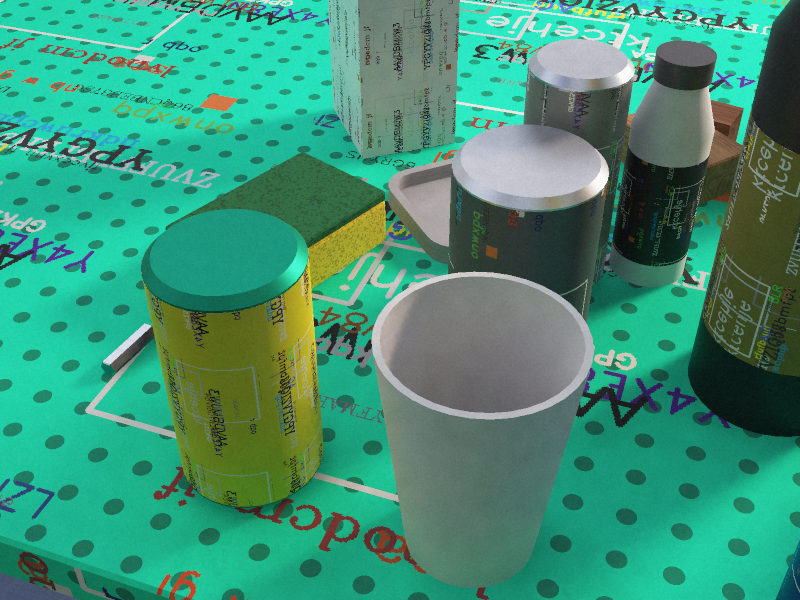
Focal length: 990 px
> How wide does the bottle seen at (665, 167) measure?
~4.2 centimeters.
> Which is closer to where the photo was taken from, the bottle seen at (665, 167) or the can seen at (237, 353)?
The can.
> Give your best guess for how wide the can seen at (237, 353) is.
~6.3 centimeters.
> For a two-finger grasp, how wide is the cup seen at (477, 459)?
~7.1 centimeters.
